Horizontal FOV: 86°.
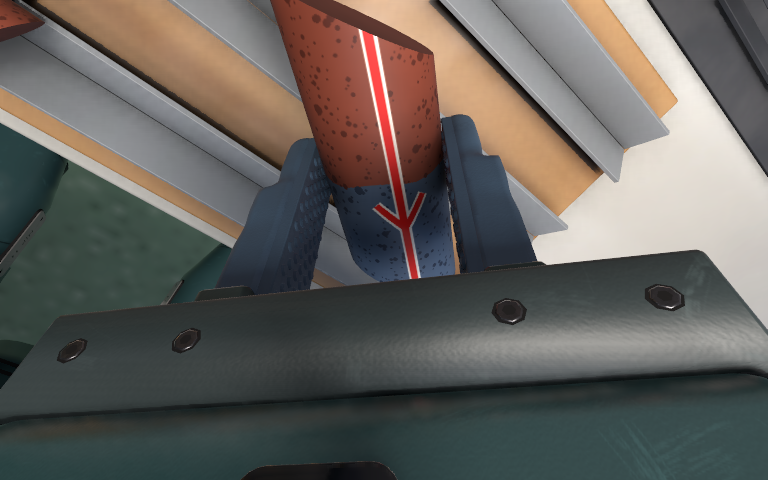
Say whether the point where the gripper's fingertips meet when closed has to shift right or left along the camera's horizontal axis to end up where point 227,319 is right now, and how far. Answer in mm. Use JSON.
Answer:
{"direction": "left", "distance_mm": 26}

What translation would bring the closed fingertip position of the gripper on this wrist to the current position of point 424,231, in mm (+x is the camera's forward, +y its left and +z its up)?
(-5, -14, -29)

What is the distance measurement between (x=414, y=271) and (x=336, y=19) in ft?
0.29

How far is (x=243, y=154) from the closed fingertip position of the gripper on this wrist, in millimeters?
94

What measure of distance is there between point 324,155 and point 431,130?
3.4 cm

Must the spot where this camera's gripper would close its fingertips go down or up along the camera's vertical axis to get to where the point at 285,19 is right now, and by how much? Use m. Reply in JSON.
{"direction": "up", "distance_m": 0.024}

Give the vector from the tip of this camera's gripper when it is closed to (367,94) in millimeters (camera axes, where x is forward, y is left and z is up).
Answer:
(-39, 4, 7)

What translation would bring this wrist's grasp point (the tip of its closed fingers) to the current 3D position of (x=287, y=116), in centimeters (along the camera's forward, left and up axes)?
(7.3, 5.1, 3.4)

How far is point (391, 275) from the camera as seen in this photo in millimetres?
155

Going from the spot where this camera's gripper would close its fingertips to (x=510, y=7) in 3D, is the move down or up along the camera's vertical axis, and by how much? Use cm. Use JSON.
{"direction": "up", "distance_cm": 8.3}

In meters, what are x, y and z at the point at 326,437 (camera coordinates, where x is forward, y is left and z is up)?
(0.050, 0.007, -0.024)

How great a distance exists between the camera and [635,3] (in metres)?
0.23

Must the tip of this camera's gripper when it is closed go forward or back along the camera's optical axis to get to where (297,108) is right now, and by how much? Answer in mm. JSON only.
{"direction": "forward", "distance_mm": 71}

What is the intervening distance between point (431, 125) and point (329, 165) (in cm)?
3.4

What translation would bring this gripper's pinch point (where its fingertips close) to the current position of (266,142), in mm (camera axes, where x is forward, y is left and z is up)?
(78, 64, 22)

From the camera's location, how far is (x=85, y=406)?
0.06 meters

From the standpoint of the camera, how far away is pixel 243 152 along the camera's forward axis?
8.21 inches

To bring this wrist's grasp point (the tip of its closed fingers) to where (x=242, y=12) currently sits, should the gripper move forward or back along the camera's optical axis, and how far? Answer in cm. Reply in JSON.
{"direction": "forward", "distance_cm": 4.0}

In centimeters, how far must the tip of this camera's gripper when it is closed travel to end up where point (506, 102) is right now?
11.9

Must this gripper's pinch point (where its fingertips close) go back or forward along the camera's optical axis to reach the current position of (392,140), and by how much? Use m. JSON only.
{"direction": "back", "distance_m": 0.030}
